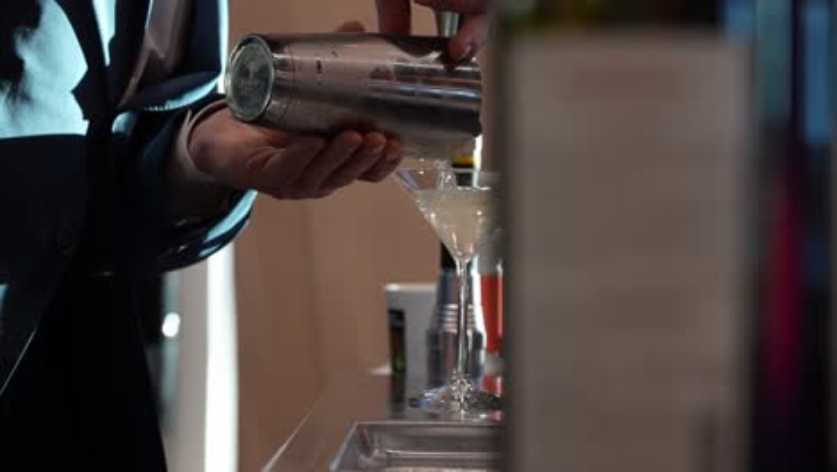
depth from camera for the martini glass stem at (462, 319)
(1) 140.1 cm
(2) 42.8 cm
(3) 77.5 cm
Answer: (1)
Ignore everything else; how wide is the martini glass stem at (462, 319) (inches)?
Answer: 0.3 in
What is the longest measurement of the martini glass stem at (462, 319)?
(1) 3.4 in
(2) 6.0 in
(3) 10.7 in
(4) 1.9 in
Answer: (1)
